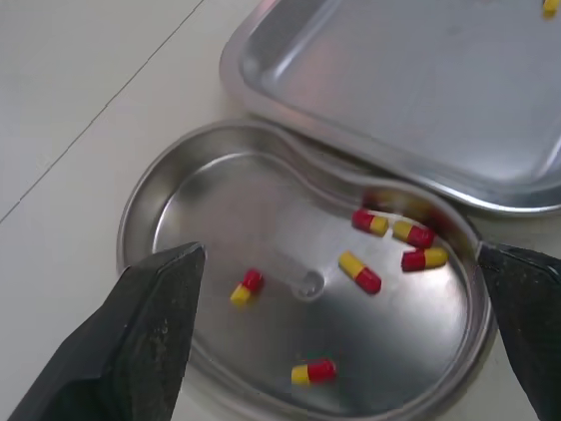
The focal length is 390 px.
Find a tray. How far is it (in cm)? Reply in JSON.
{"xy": [240, 188], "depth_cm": 21.2}
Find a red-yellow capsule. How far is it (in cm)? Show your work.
Position in the image: (363, 276)
Edge pixels: (341, 256), (379, 290)
Span in the image = sqrt((379 - 341)^2 + (290 - 256)^2) = 51 px
Actual span: about 2.3 cm
Distance from the camera = focal length * actual span / span in the image = 390 * 2.3 / 51 = 17.6 cm
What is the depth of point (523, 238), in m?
0.173
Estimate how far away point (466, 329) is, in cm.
15.6
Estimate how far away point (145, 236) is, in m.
0.192
